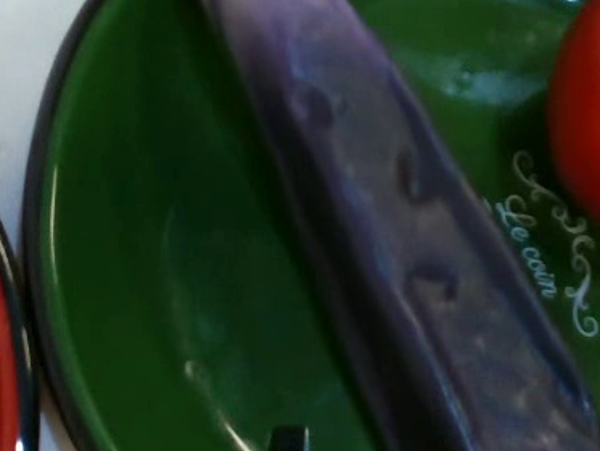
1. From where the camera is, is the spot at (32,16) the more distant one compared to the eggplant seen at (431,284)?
yes
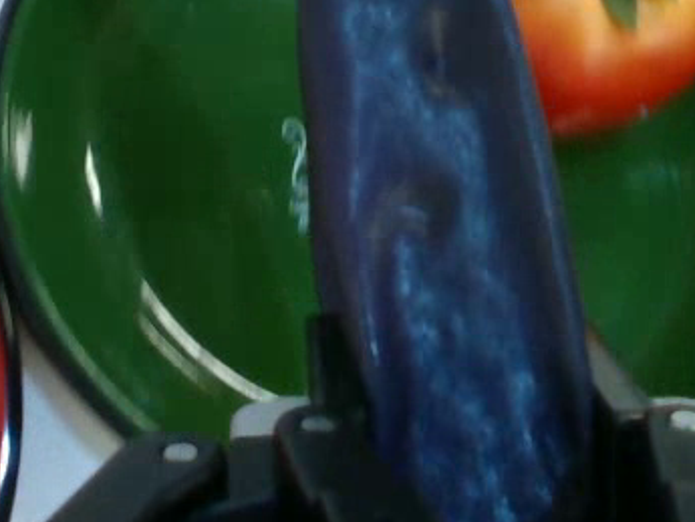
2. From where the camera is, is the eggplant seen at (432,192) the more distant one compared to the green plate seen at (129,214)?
no
